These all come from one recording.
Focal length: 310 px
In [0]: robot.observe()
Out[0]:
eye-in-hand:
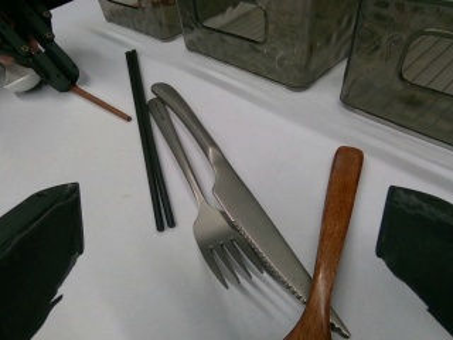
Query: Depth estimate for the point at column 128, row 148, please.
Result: 9 inches
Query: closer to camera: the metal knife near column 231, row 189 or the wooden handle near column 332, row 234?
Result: the wooden handle
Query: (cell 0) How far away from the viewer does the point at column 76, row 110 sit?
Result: 11 inches
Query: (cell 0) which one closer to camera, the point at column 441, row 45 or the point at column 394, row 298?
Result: the point at column 394, row 298
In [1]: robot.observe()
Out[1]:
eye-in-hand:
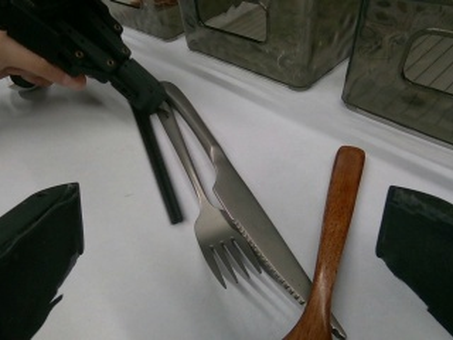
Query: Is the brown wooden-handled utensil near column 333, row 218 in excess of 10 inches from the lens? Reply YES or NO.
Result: NO
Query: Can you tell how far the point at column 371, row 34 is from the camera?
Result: 7 inches
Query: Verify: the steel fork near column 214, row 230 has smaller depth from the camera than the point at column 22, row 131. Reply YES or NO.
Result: YES
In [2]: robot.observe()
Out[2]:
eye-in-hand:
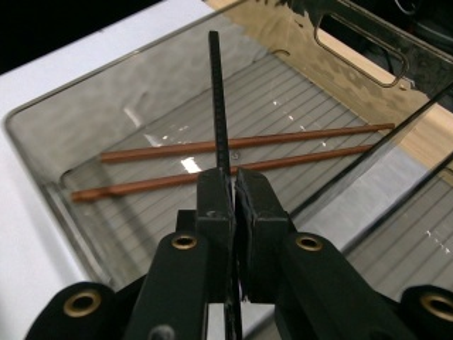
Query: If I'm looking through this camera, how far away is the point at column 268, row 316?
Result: 8 inches
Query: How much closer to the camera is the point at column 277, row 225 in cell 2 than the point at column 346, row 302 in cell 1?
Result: 3 inches
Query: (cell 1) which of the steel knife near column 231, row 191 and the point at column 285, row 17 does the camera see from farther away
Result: the point at column 285, row 17
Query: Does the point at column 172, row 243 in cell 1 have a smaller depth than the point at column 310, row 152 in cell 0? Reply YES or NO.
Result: YES
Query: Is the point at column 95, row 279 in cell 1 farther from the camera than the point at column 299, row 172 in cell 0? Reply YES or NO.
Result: NO
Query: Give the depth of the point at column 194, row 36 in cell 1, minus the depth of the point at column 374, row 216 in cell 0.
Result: 5 inches
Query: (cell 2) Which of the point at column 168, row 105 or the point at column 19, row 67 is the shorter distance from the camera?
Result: the point at column 168, row 105
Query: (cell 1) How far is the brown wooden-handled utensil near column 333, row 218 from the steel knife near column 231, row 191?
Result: 2 inches
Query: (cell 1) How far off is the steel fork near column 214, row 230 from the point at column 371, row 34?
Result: 6 inches
